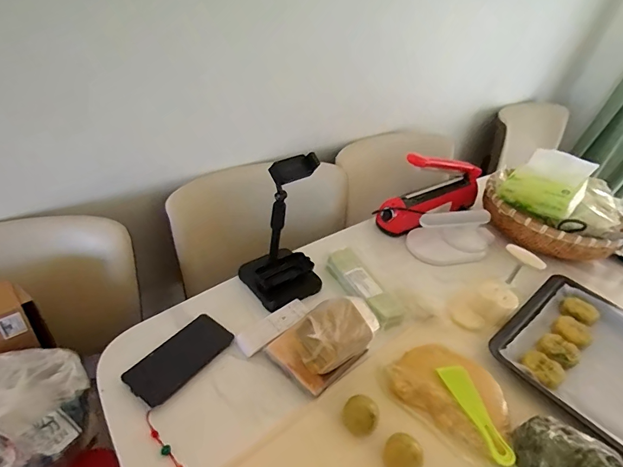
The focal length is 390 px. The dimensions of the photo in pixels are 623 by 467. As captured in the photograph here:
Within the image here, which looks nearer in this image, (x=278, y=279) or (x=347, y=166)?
(x=278, y=279)

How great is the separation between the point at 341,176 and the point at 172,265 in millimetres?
465

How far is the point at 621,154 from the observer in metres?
1.666

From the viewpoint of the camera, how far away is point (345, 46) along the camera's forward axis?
1048 mm

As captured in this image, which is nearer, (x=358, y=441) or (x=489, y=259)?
(x=358, y=441)

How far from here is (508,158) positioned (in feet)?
4.645

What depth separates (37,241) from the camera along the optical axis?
0.631 m

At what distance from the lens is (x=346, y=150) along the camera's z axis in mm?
1052

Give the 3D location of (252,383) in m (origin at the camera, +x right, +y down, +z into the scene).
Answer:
(-0.088, 0.222, 0.570)

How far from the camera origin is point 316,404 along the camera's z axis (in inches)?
22.09

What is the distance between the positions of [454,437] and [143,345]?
1.510 ft

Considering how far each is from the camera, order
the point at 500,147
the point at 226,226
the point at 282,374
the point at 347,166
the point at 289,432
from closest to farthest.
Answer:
1. the point at 289,432
2. the point at 282,374
3. the point at 226,226
4. the point at 347,166
5. the point at 500,147

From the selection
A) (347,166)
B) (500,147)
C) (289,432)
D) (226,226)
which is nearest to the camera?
(289,432)

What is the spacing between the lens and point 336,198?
969 mm

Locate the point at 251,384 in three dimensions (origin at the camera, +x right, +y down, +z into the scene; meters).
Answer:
(-0.090, 0.223, 0.568)

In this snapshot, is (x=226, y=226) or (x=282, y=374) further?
(x=226, y=226)

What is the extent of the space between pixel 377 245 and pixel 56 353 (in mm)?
654

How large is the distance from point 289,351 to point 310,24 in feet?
2.178

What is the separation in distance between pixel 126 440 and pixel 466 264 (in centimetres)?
72.6

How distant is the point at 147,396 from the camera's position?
20.40 inches

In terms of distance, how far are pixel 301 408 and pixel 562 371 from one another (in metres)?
0.420

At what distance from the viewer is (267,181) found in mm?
875

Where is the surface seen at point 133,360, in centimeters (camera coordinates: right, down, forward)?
(-26.0, 18.4, 54.9)
